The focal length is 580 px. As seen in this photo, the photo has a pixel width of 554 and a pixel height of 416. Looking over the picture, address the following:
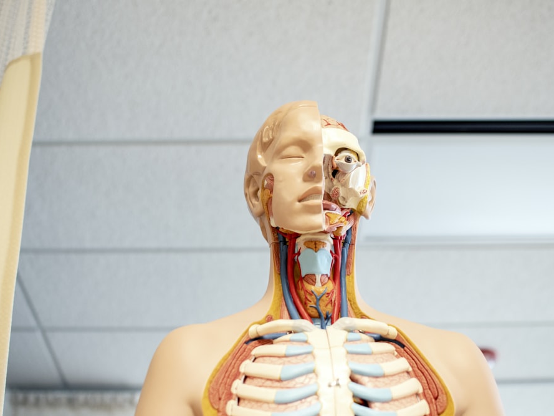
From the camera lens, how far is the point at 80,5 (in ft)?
5.22

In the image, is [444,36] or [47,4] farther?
[444,36]

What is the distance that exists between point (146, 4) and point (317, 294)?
0.99 metres

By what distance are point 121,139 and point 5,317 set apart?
97 cm

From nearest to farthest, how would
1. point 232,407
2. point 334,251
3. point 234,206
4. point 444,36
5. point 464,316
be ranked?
point 232,407, point 334,251, point 444,36, point 234,206, point 464,316

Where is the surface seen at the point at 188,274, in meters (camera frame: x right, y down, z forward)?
(-0.34, 0.26, 2.28)

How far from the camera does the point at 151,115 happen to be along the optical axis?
183 cm

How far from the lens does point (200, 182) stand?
6.54 feet

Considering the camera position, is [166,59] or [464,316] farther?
[464,316]

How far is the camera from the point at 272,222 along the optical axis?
1.11m

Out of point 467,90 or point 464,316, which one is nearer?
point 467,90

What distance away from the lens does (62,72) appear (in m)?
1.74

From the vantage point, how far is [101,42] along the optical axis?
1.67 meters

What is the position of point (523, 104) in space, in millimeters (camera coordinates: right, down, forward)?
(773, -325, 1825)

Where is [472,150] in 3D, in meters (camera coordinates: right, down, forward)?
(0.66, -0.19, 1.95)

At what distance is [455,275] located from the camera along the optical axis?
232cm

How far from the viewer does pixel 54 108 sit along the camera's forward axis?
181 centimetres

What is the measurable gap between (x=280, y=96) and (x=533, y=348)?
5.67ft

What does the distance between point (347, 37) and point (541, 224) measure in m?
1.10

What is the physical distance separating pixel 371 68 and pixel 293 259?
84 centimetres

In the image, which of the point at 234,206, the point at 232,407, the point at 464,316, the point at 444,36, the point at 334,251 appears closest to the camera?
the point at 232,407

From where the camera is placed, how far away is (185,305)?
2392 millimetres

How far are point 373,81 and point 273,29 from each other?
1.12 ft
